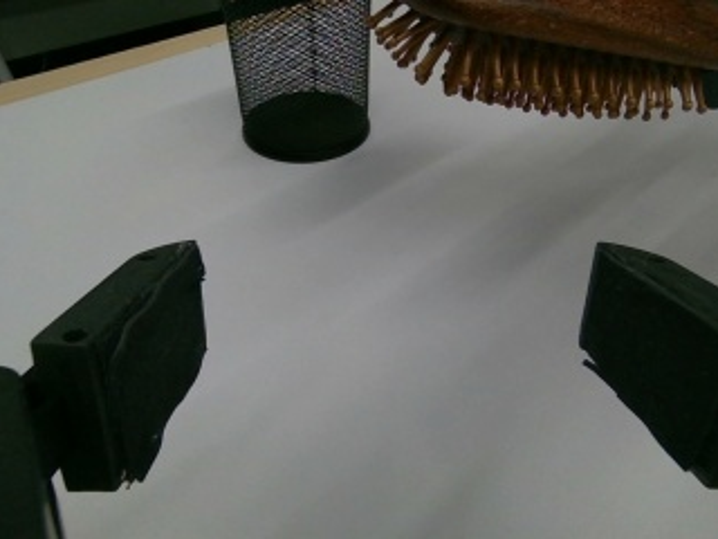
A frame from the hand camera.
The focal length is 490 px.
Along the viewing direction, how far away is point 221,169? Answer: 291 millimeters
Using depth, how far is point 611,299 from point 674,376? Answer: 18 millimeters
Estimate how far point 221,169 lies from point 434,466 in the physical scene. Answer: 208 millimeters
